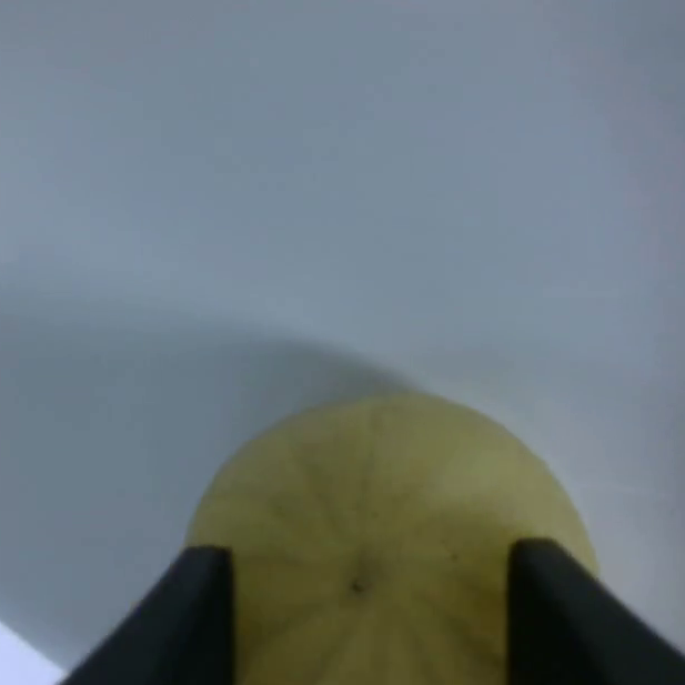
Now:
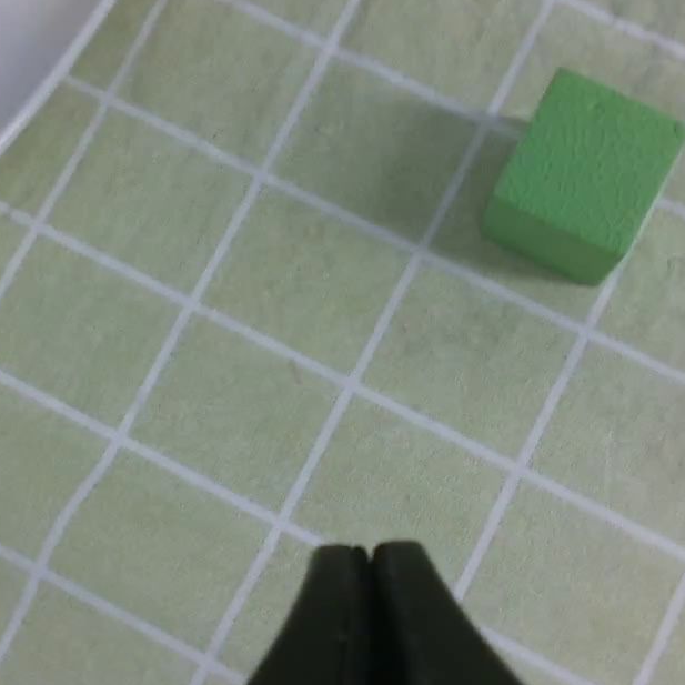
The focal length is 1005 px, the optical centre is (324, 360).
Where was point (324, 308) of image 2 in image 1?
out of view
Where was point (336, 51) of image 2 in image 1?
out of view
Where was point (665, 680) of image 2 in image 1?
out of view
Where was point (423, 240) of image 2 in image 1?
out of view
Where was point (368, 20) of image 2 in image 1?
out of view
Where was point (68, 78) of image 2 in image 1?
out of view
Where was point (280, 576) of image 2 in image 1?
out of view
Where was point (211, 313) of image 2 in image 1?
out of view
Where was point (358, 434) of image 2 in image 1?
out of view
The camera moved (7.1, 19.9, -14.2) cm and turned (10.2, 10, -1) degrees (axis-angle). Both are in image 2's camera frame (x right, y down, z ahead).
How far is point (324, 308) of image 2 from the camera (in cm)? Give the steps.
Same point in image 1: out of view, so can't triangulate
Estimated depth ≈ 26.9 cm
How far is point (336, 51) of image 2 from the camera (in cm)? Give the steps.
Same point in image 1: out of view, so can't triangulate
Estimated depth ≈ 28.0 cm
